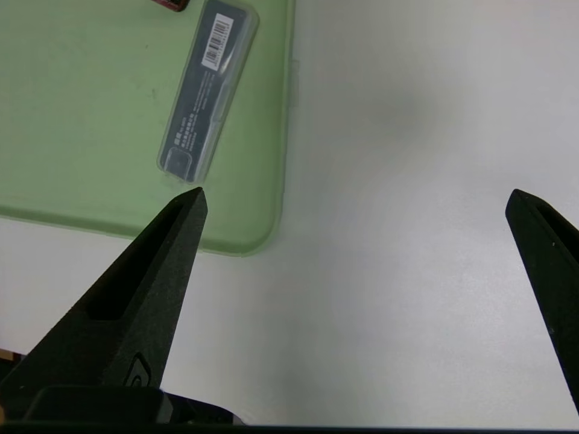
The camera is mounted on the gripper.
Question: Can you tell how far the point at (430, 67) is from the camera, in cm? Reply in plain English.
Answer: In this image, the depth of the point at (430, 67) is roughly 24.1 cm.

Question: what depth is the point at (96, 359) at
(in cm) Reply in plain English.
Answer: The camera's distance to the point at (96, 359) comes out to 6.7 cm.

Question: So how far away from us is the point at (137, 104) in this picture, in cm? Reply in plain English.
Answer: Looking through the camera, the point at (137, 104) is about 30.8 cm away.

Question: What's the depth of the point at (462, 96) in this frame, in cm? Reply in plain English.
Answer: The point at (462, 96) appears at a camera distance of 23.8 cm.

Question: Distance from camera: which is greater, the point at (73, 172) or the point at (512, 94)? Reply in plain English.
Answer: Given the point at (73, 172) and the point at (512, 94), the farther one from the lens is the point at (73, 172).

